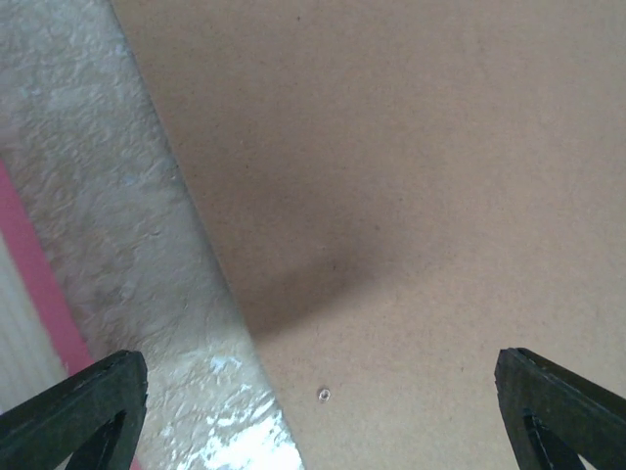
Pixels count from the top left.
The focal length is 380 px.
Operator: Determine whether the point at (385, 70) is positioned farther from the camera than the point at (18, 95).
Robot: Yep.
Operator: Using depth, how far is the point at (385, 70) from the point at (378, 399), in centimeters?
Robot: Taking depth into account, the point at (385, 70) and the point at (378, 399) are 11.3 cm apart.
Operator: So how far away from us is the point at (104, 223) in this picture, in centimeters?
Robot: Relative to the camera, the point at (104, 223) sits at a depth of 10.4 cm.
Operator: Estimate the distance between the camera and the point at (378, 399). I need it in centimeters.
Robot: Measured from the camera, the point at (378, 399) is 13.2 cm away.
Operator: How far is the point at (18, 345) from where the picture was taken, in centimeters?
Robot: The point at (18, 345) appears at a camera distance of 9.3 cm.
